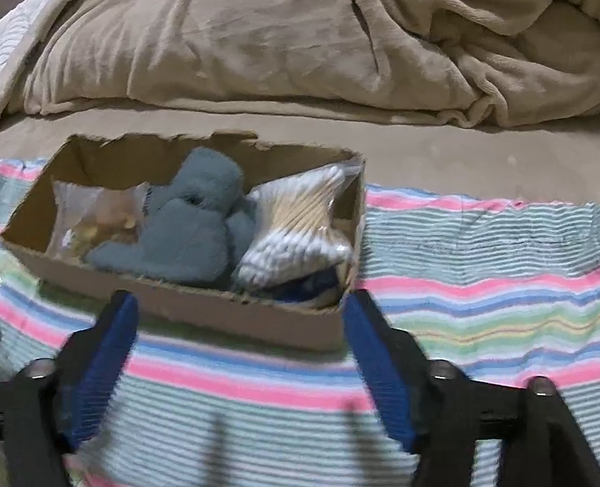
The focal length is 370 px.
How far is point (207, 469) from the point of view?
0.188 metres

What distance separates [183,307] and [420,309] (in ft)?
0.496

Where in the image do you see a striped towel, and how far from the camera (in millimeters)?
(519, 296), 236 millimeters

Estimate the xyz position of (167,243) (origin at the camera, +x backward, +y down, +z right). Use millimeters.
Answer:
(-205, 1, -76)

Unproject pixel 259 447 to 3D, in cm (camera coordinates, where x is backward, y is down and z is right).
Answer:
(-19.5, 12.0, -1.9)

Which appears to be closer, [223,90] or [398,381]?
[398,381]

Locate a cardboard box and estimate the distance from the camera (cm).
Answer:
(186, 303), 20.0 cm

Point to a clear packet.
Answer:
(98, 218)

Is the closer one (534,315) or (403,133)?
(534,315)

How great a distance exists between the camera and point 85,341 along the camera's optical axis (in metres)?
0.084

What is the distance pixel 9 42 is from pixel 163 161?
0.549 metres

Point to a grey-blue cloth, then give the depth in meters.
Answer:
[186, 224], 0.210 meters

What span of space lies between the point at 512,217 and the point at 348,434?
0.695 feet

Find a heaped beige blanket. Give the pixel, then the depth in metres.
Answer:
(337,0), 0.348 metres

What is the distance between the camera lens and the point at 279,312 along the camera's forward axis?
0.183 meters

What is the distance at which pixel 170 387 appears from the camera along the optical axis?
21.7cm

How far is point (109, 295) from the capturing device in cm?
23.2

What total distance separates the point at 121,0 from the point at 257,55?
26.7cm

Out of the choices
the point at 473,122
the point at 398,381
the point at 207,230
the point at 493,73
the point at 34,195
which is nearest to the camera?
the point at 398,381

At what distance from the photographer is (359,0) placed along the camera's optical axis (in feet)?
1.115

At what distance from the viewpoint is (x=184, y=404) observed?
210mm

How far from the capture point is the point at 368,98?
39.4 centimetres
